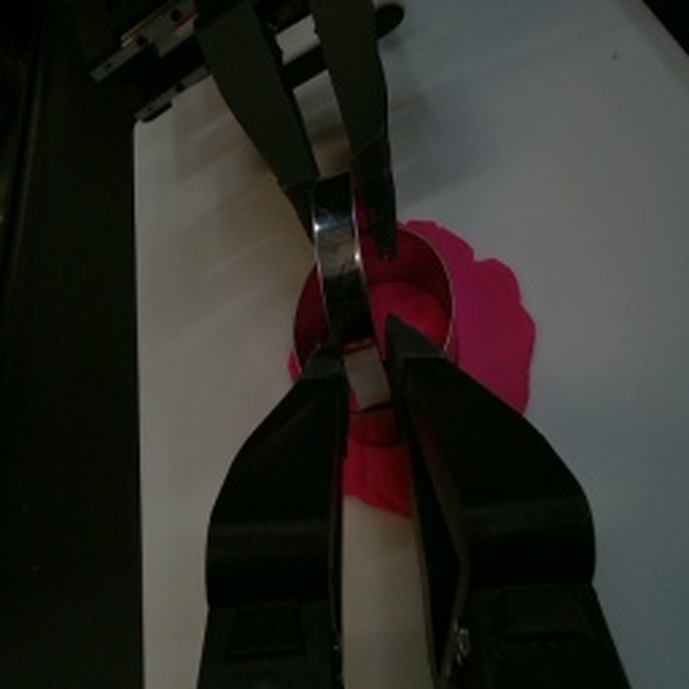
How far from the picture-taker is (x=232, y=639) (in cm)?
6.7

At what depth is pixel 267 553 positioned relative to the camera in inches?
2.77

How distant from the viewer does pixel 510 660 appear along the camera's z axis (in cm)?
6.4

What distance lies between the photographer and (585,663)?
0.06 metres

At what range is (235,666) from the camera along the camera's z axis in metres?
0.06
